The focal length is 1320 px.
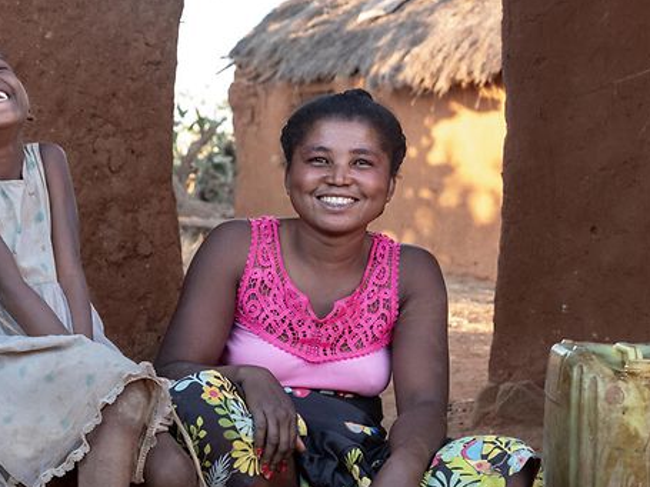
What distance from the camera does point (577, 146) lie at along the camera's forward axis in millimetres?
5008

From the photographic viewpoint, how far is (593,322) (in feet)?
16.3

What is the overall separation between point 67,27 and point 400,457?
1720mm

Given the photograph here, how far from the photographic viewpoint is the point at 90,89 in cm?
384

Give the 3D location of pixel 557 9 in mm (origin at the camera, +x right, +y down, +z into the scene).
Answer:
(862, -870, 5067)

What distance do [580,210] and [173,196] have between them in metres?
1.68

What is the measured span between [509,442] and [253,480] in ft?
1.96

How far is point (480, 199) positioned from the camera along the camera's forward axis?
38.0 feet

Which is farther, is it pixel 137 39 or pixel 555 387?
pixel 137 39

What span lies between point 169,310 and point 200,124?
1396 cm

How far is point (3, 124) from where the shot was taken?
285 centimetres

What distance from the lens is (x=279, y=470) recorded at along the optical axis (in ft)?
9.22

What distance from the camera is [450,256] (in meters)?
11.9

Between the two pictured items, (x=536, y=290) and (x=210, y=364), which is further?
(x=536, y=290)

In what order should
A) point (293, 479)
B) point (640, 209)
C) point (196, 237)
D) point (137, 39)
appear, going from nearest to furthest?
point (293, 479) < point (137, 39) < point (640, 209) < point (196, 237)

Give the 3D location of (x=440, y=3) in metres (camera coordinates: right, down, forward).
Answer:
(1.05, -2.19, 12.33)

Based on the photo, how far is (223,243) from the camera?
3069 millimetres

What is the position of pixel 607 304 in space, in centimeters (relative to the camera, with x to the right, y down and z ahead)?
(103, 23, 491)

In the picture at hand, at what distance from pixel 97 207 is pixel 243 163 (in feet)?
33.2

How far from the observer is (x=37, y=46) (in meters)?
3.70

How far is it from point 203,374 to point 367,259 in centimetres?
57

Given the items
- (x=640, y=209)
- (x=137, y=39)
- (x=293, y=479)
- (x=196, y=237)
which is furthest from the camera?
(x=196, y=237)
